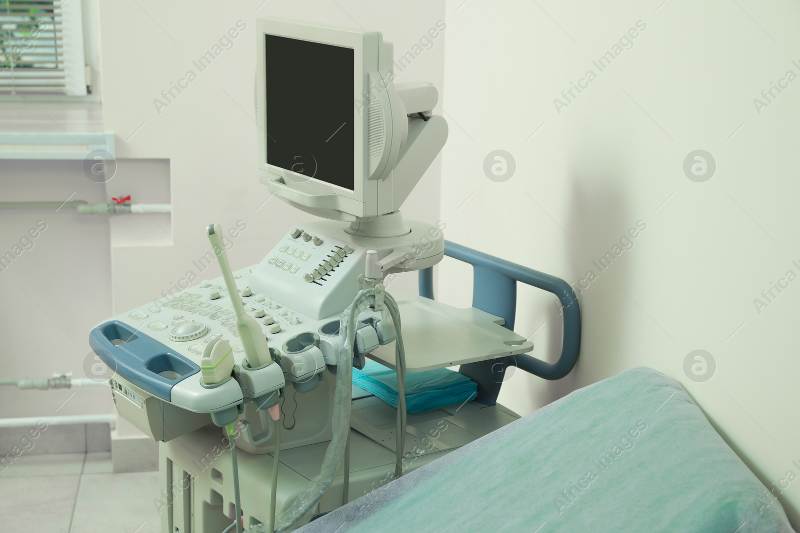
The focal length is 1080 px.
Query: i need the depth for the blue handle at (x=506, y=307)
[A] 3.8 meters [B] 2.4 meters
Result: B
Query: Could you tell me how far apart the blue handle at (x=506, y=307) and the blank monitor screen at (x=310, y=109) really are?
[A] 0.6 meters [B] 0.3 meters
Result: A
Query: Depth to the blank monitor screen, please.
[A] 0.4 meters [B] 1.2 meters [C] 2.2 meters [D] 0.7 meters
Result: C
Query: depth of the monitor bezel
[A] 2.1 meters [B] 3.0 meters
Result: A
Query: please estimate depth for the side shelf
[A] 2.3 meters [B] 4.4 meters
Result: A
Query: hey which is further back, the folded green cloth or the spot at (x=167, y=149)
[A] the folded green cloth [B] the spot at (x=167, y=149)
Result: B
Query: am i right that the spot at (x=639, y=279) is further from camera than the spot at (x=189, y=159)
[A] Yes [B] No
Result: B
